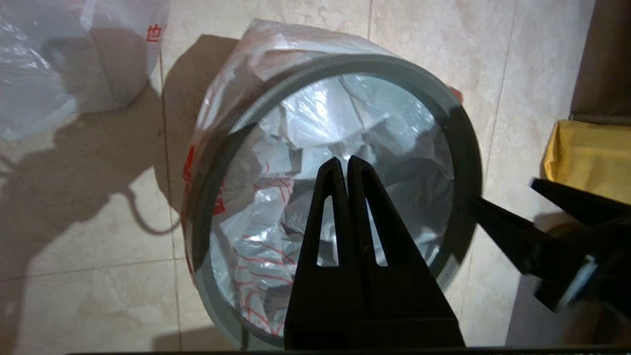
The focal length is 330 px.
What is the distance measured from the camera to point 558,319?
0.94 metres

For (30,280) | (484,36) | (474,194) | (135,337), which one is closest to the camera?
(474,194)

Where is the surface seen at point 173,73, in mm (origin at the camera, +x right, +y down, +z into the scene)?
(-193, -140, 440)

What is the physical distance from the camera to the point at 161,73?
1.429 ft

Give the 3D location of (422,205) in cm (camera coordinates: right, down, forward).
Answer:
(9.6, 2.5, 29.1)

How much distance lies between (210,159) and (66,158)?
361mm

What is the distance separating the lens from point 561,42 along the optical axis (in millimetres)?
649

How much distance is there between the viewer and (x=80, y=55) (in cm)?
34.3

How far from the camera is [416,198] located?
290mm

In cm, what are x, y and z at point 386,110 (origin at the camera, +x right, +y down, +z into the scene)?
(5.0, -4.8, 23.4)

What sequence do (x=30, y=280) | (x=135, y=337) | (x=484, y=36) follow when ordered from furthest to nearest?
(x=484, y=36) → (x=135, y=337) → (x=30, y=280)

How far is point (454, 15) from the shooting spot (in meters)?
0.56

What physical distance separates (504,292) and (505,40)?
1.973 feet

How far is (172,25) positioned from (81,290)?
395mm

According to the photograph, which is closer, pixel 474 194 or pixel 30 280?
pixel 474 194

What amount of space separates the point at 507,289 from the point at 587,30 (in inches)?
23.84

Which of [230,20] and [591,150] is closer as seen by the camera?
[230,20]

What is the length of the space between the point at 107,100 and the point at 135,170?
0.362ft

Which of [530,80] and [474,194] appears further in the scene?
[530,80]

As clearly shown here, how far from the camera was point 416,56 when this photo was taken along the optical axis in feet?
1.82

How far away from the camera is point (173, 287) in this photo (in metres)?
0.51

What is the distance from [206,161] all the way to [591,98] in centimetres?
86.7

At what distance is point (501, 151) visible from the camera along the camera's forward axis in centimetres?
66.5
